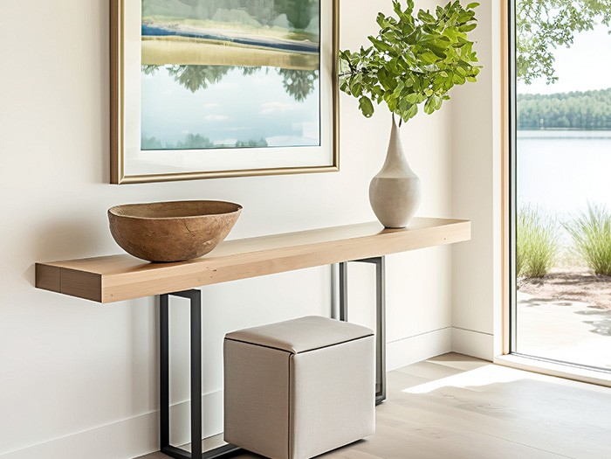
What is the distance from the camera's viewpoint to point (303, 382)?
298 cm

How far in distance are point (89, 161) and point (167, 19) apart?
606mm

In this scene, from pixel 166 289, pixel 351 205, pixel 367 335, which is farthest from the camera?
pixel 351 205

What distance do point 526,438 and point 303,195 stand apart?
1.38 meters

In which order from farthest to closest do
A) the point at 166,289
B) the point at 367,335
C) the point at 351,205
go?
1. the point at 351,205
2. the point at 367,335
3. the point at 166,289

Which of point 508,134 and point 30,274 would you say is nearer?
point 30,274

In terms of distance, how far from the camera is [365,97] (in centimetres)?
372

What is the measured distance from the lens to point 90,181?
2.91 meters

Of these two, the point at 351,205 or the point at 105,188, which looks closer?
the point at 105,188

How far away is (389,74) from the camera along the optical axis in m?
3.52

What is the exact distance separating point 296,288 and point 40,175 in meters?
1.35

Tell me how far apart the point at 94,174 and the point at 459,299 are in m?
2.41

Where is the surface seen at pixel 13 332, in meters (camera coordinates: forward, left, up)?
(2.74, 0.97, -0.34)

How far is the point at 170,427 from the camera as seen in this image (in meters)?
3.23

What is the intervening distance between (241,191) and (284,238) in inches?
10.4

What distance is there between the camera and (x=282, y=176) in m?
3.58

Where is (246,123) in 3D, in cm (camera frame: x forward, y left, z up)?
(338, 24, 43)

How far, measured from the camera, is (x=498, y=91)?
4.36 m

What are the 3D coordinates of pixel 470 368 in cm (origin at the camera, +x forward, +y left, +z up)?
(430, -86, -72)

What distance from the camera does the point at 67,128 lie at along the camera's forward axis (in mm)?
2830

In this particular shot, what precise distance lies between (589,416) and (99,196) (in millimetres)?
2242

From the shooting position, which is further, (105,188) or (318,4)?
(318,4)

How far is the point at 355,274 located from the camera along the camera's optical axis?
402 centimetres
